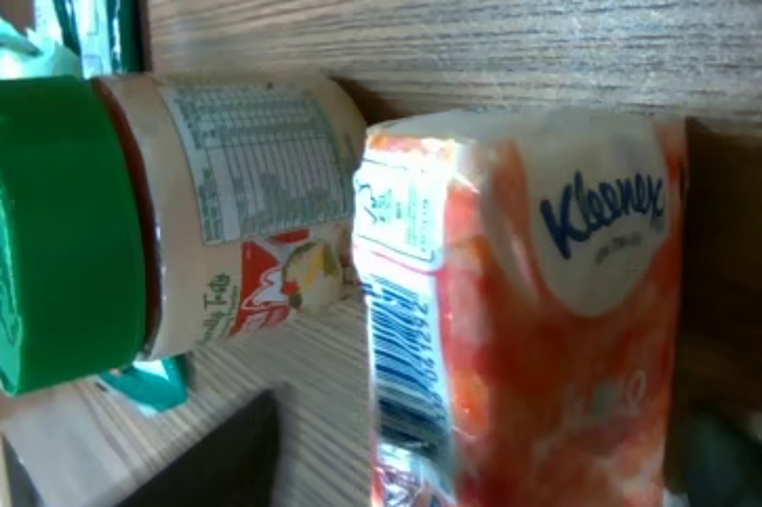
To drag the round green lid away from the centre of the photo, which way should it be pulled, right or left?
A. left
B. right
A.

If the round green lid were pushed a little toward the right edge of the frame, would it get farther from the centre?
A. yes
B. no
B.

